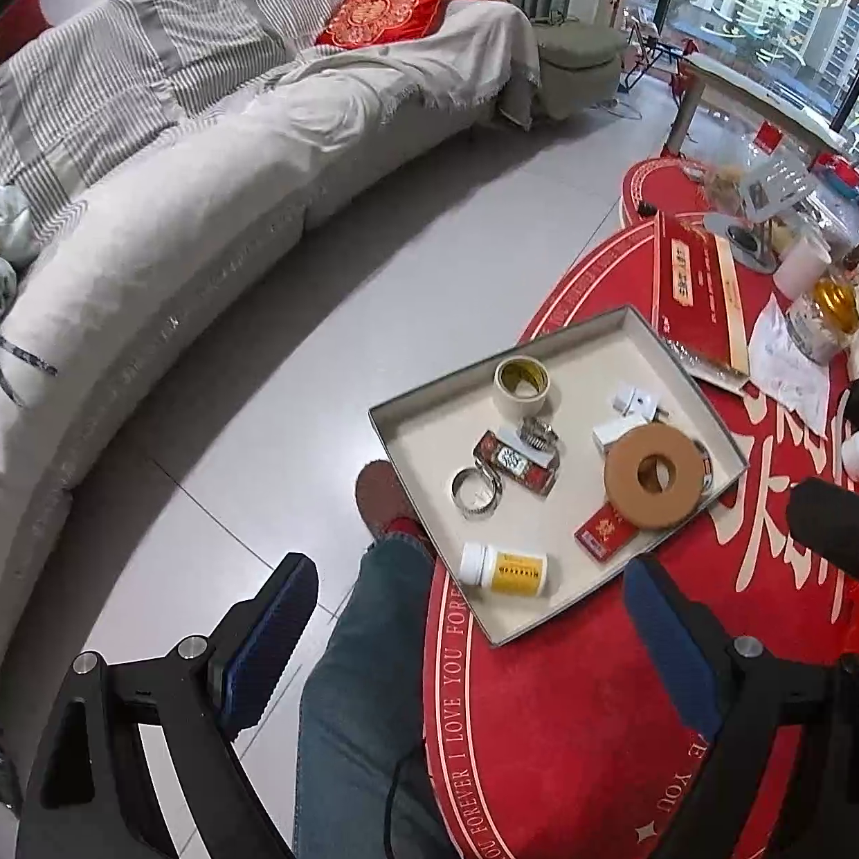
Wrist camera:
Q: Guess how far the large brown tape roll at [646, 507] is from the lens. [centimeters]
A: About 30.8 cm.
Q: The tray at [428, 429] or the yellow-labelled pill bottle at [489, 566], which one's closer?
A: The yellow-labelled pill bottle.
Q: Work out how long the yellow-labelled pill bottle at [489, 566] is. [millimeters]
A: About 61 mm.
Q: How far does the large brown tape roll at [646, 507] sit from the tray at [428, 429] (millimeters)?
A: About 193 mm.
